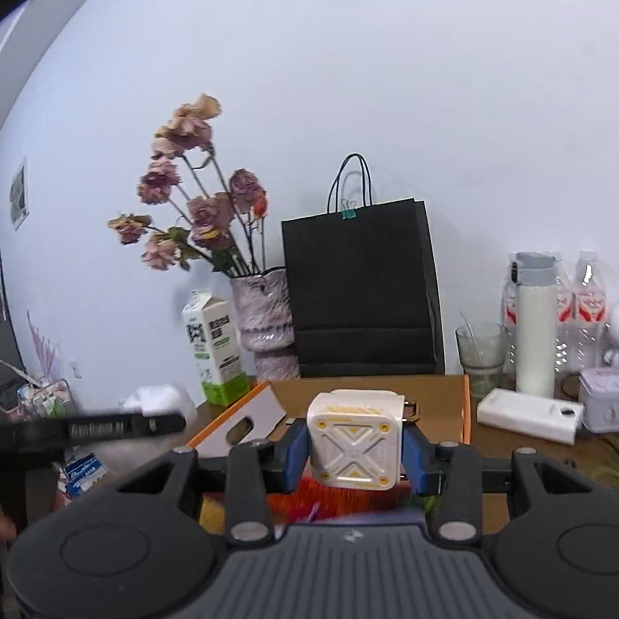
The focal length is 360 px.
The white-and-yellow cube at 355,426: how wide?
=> 3.4 cm
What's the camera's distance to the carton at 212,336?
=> 63.0 cm
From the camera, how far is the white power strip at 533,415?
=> 42.2 cm
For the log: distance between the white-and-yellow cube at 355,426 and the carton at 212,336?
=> 57.3 cm
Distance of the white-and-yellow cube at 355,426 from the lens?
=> 12.6 cm
